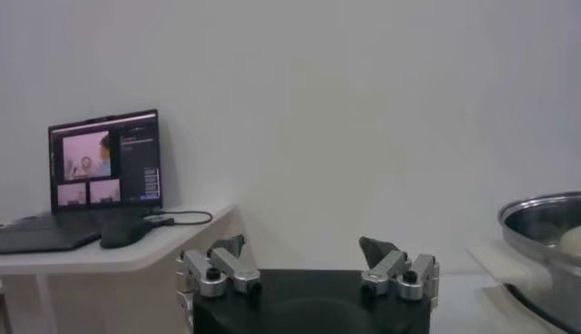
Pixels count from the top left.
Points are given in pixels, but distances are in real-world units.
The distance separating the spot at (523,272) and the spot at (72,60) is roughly 1.097 m.
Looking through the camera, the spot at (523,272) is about 0.280 m away.
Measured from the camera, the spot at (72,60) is 0.845 m away.
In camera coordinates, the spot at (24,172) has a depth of 0.912 m.
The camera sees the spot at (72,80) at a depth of 0.850 m.
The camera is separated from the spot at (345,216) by 0.705 m.
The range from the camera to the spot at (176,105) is 0.783 m.
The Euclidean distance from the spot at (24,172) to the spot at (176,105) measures 0.565 m.
